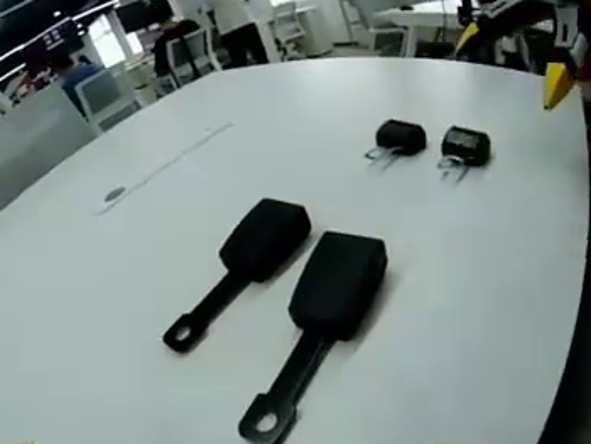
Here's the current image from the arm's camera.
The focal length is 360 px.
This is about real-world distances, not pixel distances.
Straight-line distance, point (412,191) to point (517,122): 254 millimeters.
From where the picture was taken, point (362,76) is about 782 millimeters away.
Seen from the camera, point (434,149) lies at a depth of 419 millimeters.
